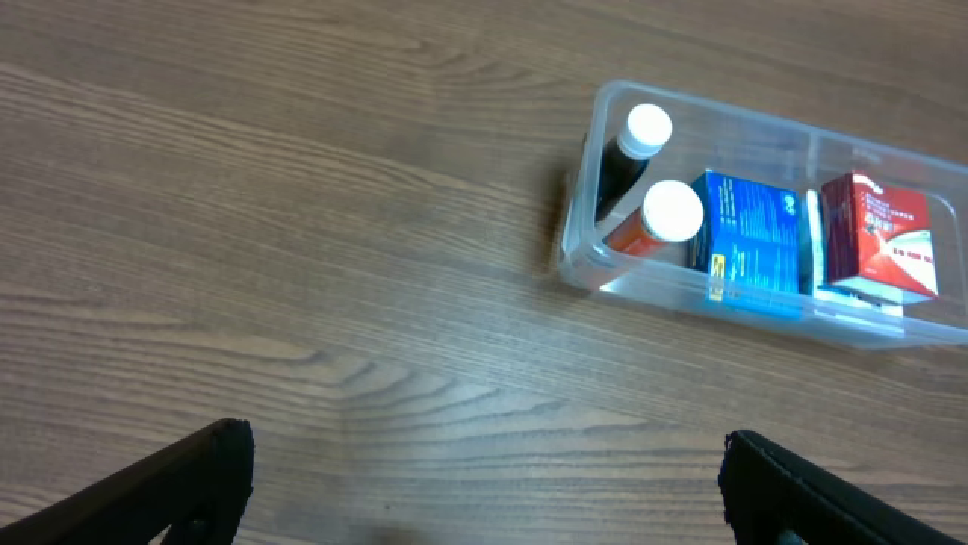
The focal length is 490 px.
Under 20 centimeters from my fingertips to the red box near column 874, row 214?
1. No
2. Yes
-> 1.
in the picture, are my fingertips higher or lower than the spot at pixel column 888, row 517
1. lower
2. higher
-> 2.
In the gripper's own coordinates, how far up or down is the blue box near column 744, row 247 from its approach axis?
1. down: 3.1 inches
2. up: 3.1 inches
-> 1.
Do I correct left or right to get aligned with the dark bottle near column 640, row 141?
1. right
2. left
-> 1.
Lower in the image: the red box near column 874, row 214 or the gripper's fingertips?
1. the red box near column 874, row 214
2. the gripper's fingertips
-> 2.
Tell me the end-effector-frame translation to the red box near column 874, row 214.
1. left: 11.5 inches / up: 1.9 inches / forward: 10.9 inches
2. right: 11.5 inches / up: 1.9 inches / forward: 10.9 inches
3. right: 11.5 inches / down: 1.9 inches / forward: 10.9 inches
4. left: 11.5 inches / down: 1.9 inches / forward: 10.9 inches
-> 3.
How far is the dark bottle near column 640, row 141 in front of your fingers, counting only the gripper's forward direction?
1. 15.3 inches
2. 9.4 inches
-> 2.
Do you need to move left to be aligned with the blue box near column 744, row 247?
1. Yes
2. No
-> 2.
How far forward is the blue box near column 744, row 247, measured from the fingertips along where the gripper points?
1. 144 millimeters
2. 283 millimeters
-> 2.
